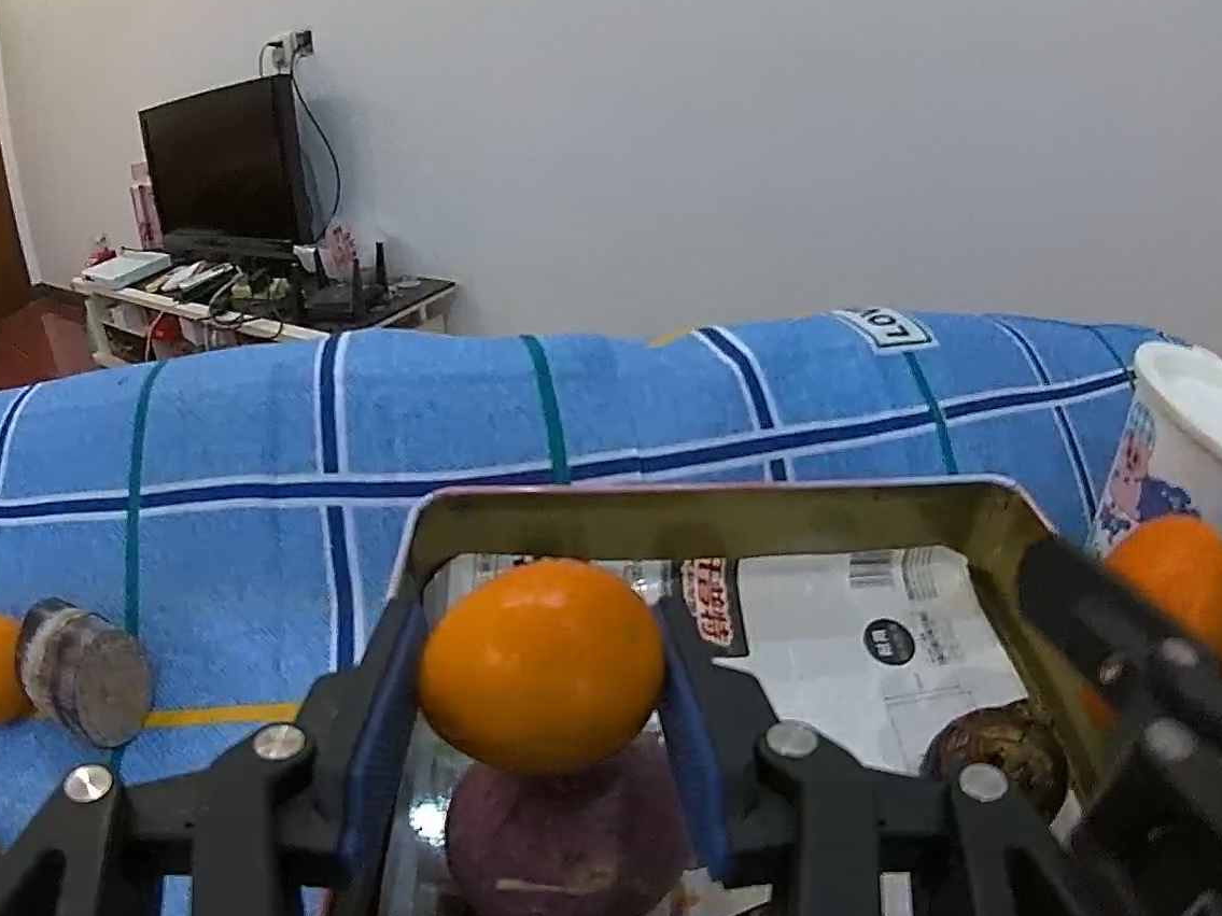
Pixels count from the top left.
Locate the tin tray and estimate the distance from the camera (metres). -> 704,505, 0.19 meters
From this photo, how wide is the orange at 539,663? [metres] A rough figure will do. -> 0.04 meters wide.
